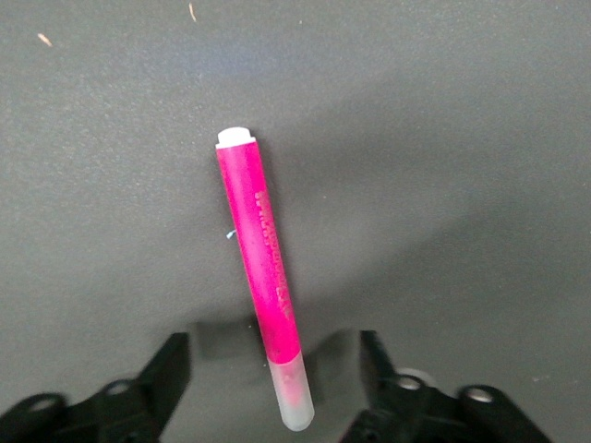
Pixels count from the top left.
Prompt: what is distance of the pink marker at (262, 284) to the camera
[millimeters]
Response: Close to 147 mm.

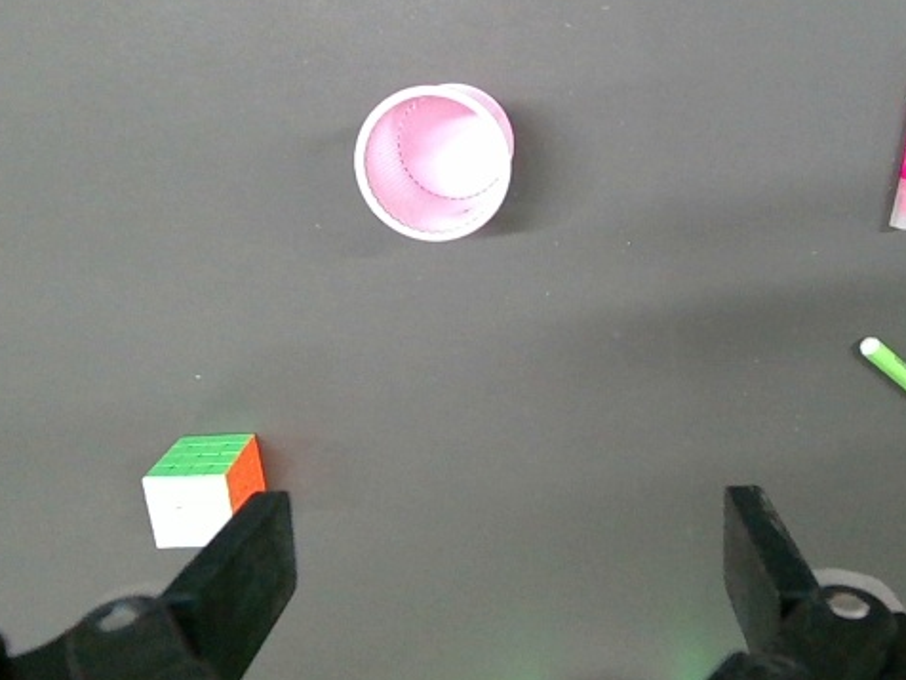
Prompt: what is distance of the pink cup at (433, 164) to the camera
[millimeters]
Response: Close to 522 mm.

